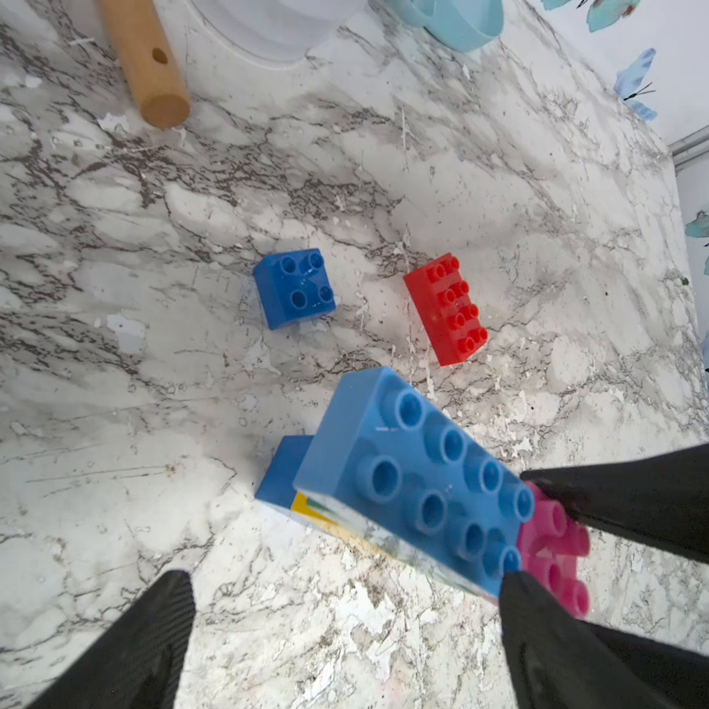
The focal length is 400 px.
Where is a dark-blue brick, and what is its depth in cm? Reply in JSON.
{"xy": [295, 288], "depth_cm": 19.8}
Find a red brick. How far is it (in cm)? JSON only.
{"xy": [446, 309], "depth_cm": 26.0}
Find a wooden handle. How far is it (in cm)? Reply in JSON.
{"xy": [146, 67], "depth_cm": 16.4}
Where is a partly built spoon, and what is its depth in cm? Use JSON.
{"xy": [415, 474], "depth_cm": 9.0}
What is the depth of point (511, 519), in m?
0.102
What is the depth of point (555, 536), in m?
0.104
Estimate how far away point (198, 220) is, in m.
0.195
